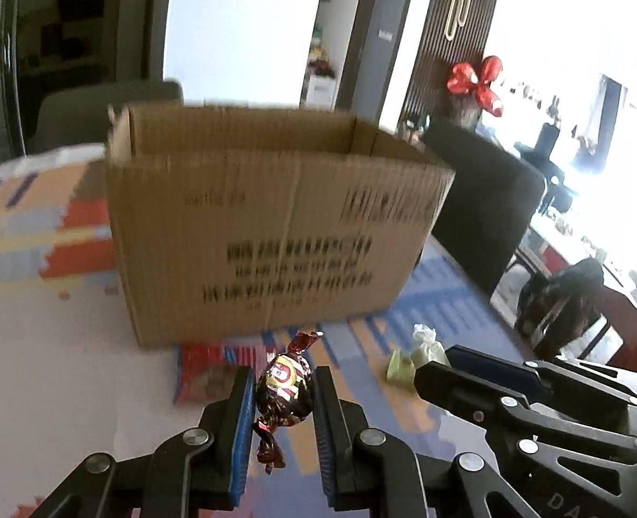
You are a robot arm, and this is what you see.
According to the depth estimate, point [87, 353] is 0.20m from the camera.
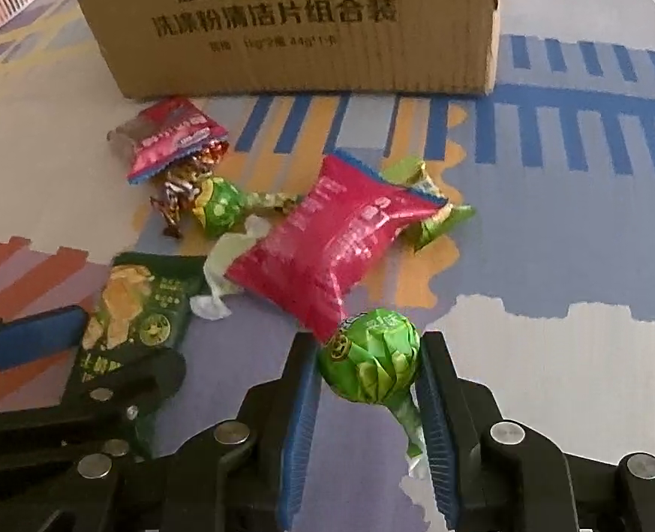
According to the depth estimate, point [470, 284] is 0.17m from the camera.
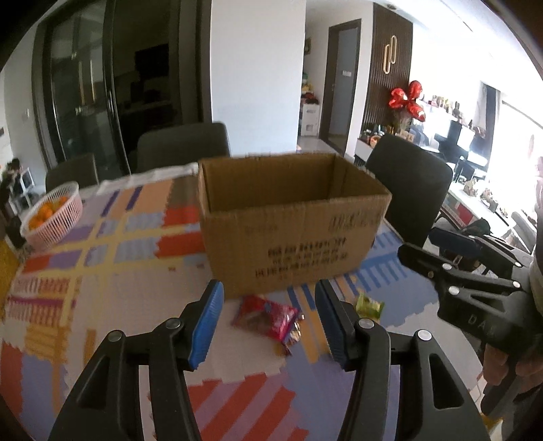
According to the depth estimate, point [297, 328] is 0.24m from the camera.
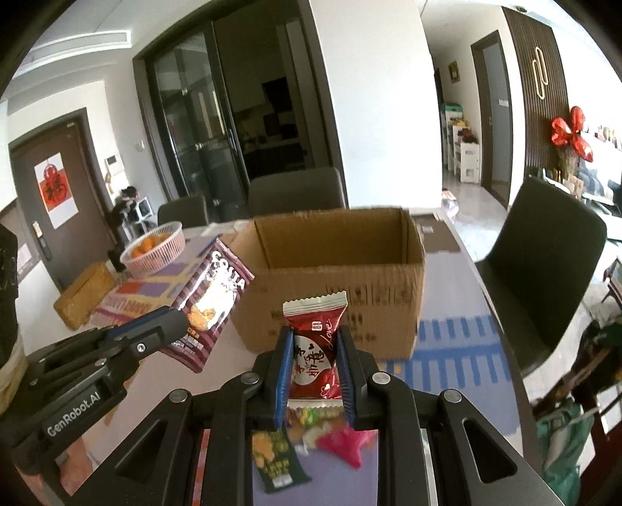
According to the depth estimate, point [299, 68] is 1.14m from the camera.
